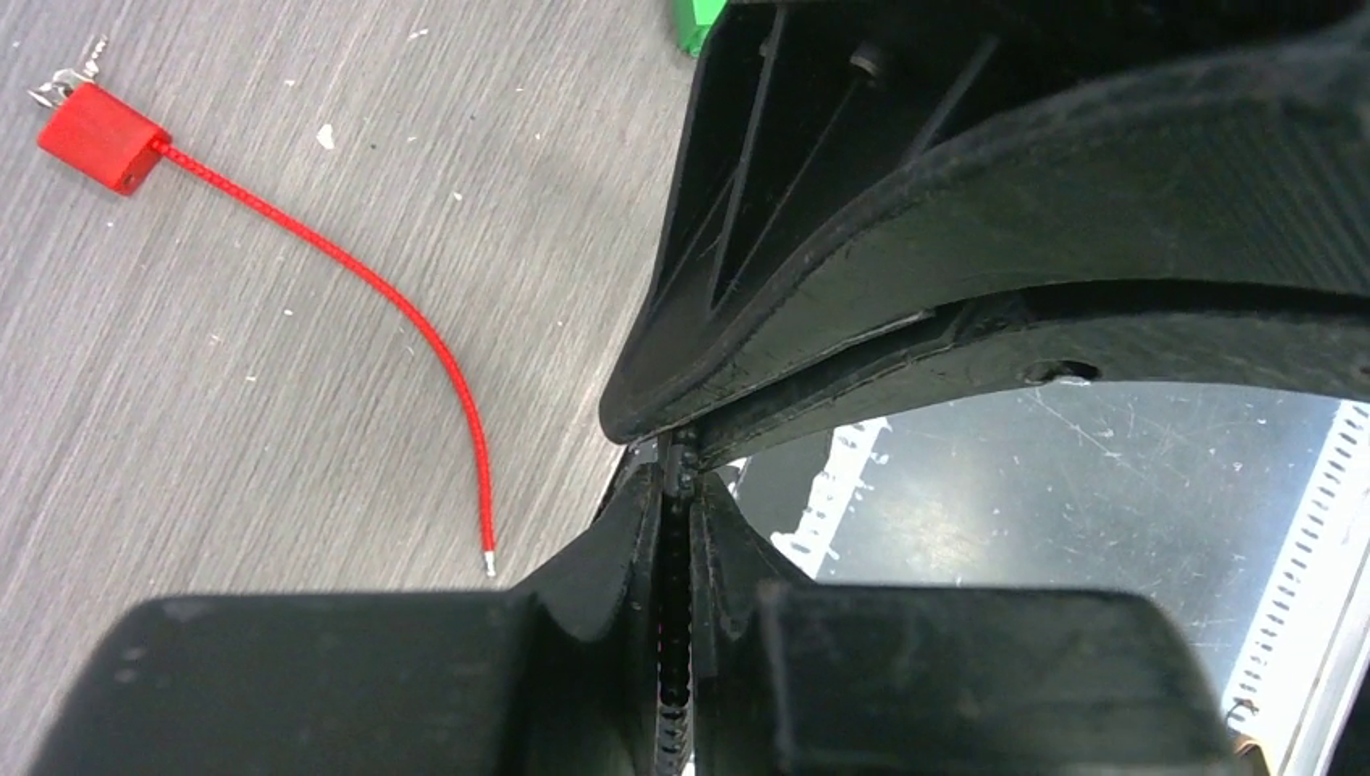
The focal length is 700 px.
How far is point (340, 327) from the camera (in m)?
0.328
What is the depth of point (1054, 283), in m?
0.067
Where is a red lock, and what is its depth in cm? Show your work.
Position in the image: (97, 136)
Opposite edges: (83, 171), (125, 104)
Apparent size = sqrt((125 - 83)^2 + (171 - 104)^2) = 79 px
Actual size: about 3.2 cm
Distance from the camera = focal length * actual size / apparent size = 700 * 3.2 / 79 = 28.4 cm
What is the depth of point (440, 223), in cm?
33.7
